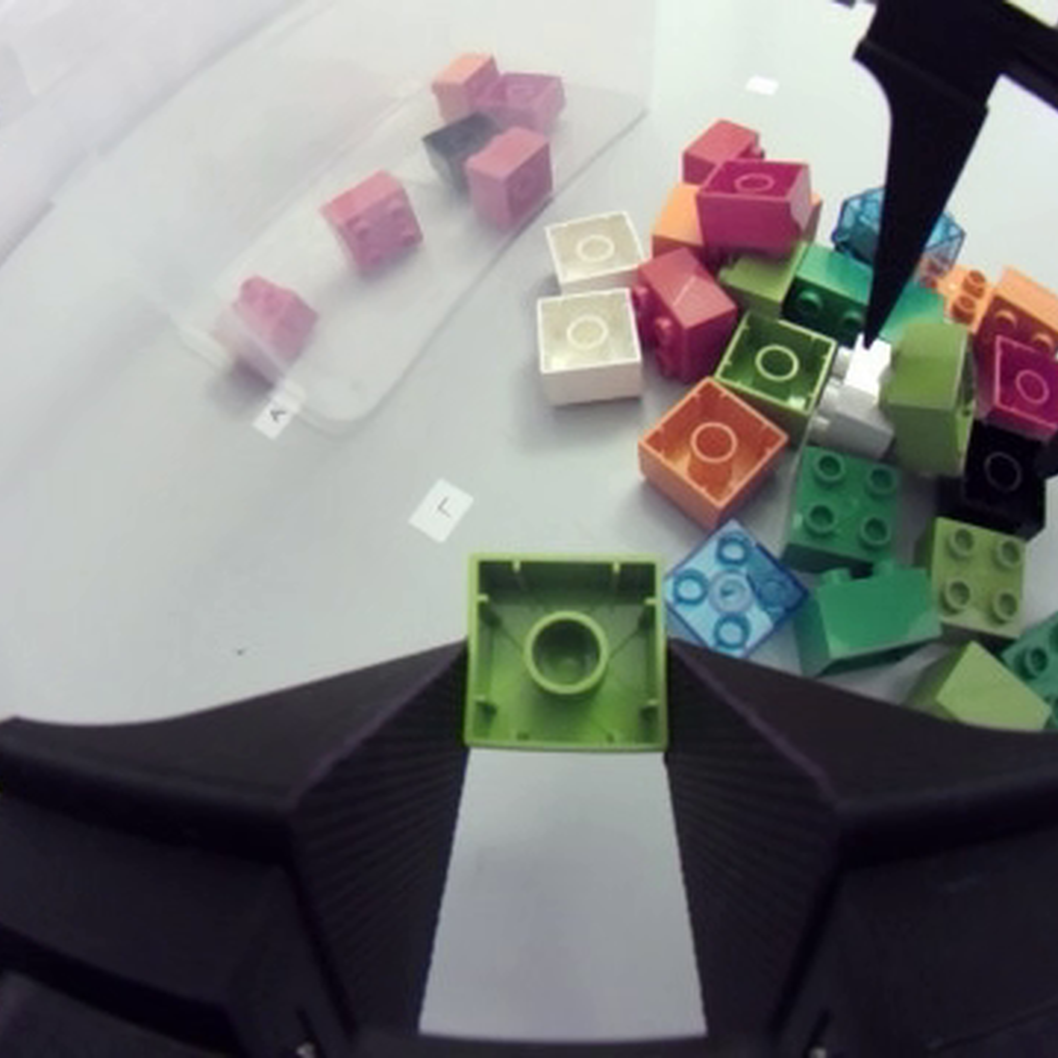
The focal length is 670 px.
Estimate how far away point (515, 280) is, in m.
0.255
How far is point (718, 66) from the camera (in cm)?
31.8
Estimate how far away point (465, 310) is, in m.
0.252
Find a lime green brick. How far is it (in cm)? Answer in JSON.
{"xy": [927, 398], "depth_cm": 15.5}
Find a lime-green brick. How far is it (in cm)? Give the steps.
Position in the image: (568, 656)
Edge pixels: (565, 559), (565, 747)
Apparent span = 747 - 559 = 188 px
Actual span: about 2.9 cm
Distance from the camera = focal length * actual span / apparent span = 670 * 2.9 / 188 = 10.3 cm
